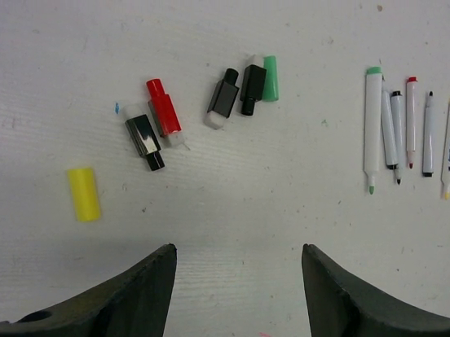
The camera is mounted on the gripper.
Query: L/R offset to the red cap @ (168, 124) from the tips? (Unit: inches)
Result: Left by 1.9 inches
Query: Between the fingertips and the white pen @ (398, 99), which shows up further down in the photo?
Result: The fingertips
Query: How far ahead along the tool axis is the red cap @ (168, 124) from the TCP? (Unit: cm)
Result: ~8.1 centimetres
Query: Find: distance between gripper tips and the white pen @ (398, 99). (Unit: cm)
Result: ~23.0 centimetres
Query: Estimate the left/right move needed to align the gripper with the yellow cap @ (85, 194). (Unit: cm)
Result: Left by 9.1 centimetres
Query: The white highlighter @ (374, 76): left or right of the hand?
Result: Right
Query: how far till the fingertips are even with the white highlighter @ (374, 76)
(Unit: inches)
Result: ~7.2 inches
